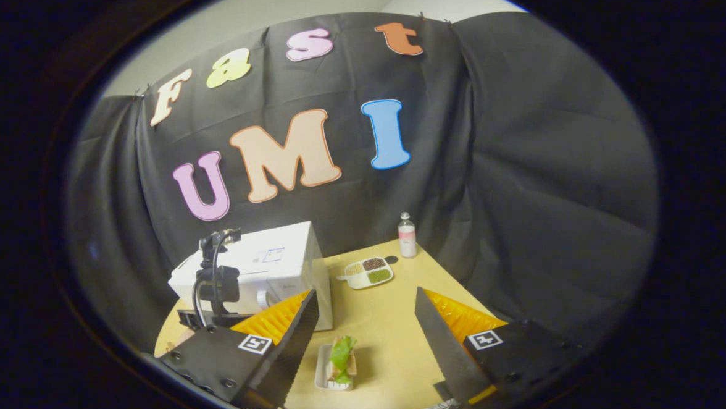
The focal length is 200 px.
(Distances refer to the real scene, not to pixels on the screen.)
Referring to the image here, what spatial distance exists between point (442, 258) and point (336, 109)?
924mm

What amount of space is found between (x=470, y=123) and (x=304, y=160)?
72.5cm

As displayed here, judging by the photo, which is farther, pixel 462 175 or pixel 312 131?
pixel 462 175

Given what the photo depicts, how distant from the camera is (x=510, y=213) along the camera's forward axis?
2.180 feet

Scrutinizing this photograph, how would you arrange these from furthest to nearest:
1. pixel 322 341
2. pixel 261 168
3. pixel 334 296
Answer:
pixel 261 168 → pixel 334 296 → pixel 322 341

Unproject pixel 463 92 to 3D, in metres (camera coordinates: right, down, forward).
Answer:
(0.456, -0.585, 0.678)

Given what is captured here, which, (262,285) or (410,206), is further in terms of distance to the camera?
(410,206)

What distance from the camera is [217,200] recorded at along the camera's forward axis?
634 millimetres

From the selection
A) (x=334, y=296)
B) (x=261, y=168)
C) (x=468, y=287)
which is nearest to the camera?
(x=334, y=296)

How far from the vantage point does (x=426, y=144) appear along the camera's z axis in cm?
72.6

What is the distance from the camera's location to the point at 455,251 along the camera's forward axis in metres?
0.915

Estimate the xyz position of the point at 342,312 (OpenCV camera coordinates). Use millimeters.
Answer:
(-59, 357, 493)

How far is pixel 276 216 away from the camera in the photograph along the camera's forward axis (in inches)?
27.83

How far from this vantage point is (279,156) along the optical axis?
63.3cm

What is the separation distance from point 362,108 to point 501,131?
0.566m

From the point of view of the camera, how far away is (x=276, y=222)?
71.5cm

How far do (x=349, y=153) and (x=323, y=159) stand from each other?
0.093 m

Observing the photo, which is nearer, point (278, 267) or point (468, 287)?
point (278, 267)

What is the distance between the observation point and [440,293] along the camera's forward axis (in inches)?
19.36

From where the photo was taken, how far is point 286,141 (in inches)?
24.45

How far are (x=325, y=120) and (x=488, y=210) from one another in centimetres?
81.7

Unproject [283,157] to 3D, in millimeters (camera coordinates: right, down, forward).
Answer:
(-278, -190, 638)

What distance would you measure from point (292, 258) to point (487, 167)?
0.835 m
